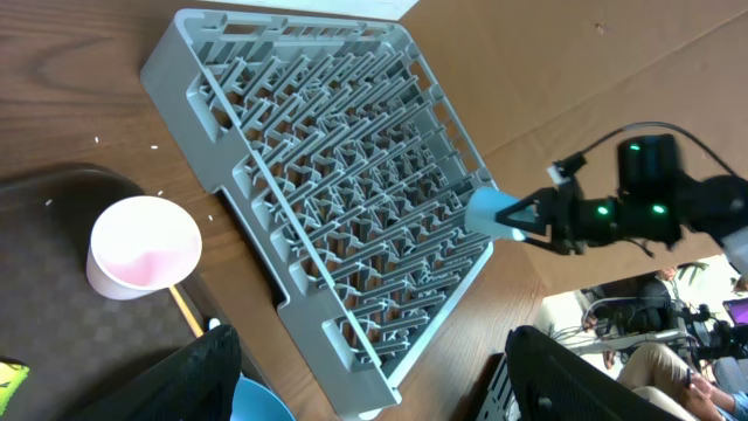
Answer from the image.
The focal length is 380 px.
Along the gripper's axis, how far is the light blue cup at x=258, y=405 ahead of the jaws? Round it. Approximately 6 inches.
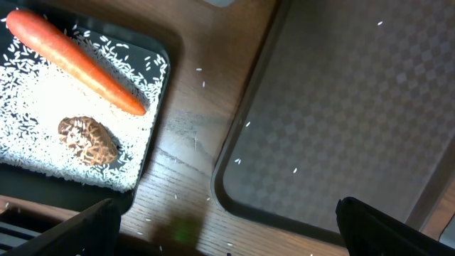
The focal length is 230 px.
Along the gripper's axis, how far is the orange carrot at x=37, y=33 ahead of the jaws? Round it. Approximately 6 inches.
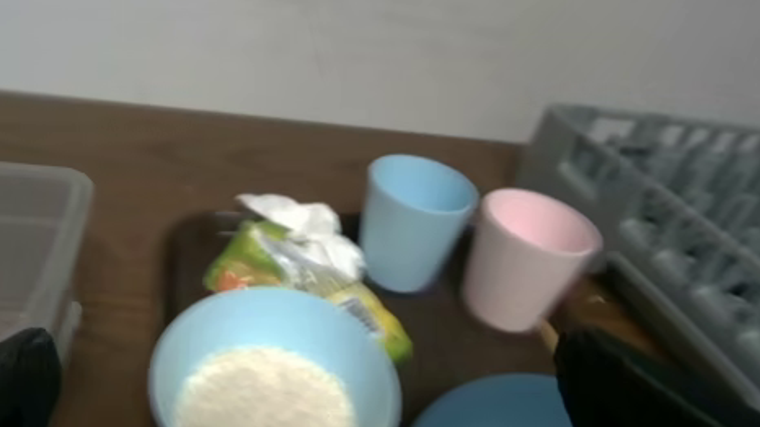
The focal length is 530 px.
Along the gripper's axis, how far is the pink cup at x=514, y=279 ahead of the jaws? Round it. Approximately 8 inches.
